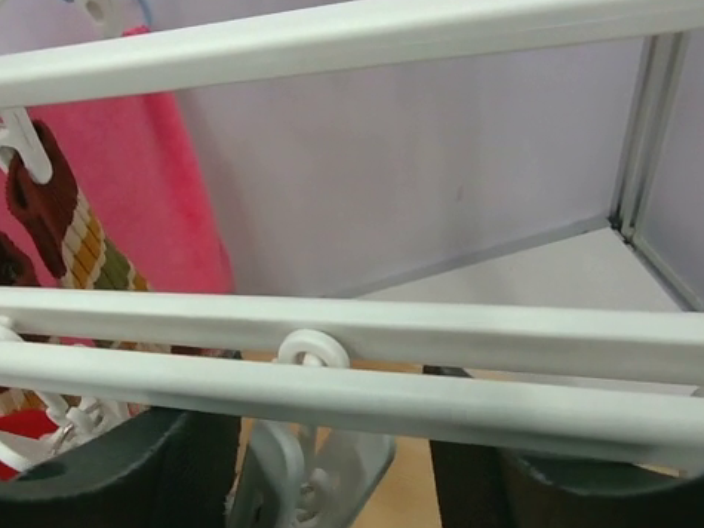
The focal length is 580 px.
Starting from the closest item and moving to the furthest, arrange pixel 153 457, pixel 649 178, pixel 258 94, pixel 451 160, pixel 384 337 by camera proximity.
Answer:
pixel 153 457, pixel 384 337, pixel 258 94, pixel 451 160, pixel 649 178

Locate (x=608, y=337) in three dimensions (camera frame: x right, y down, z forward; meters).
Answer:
(0.040, 0.011, 0.090)

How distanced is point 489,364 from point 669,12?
0.259 ft

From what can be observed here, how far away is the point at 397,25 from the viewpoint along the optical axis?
0.129m

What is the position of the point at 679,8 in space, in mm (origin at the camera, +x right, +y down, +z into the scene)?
(64, -50, 114)

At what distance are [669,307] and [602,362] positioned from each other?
608mm

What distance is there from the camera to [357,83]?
0.556 meters

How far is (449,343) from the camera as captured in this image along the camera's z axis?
98 millimetres

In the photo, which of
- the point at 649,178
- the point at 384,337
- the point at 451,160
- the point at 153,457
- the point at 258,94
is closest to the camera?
the point at 153,457

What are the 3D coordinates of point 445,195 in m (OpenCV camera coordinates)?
(0.107, -0.079, 0.671)

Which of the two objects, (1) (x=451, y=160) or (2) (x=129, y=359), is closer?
(2) (x=129, y=359)

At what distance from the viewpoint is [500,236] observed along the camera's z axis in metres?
0.734

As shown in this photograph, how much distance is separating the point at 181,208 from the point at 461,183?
0.313 meters

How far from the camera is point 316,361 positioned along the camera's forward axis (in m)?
0.101

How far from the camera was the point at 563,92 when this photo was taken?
0.618 metres

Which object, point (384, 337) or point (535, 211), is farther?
point (535, 211)

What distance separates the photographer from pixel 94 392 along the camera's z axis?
0.109 m

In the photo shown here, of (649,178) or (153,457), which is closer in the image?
(153,457)

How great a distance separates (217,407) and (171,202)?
0.464 metres

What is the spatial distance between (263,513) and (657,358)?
7.8 cm

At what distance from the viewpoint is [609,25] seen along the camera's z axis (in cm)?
12.0

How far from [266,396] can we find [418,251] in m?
0.633

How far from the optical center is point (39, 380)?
0.112 meters
